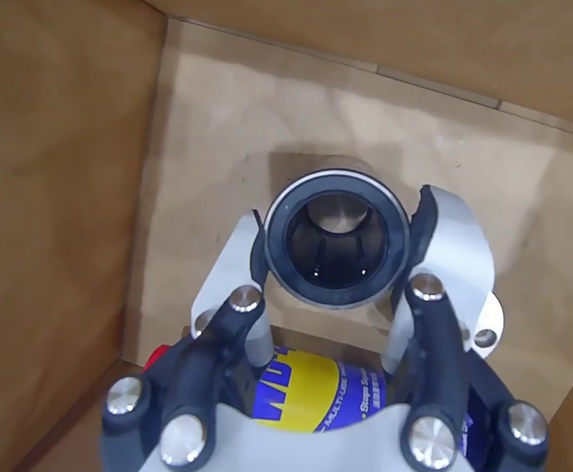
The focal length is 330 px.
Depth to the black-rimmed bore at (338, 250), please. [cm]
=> about 14.3 cm
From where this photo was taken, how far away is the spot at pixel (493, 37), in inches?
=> about 3.1 in
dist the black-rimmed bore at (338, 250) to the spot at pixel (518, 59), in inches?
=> about 3.8 in
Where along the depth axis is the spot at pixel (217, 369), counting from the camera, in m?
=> about 0.078 m
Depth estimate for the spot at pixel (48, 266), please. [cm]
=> about 14.8 cm
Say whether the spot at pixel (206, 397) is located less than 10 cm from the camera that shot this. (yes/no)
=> yes
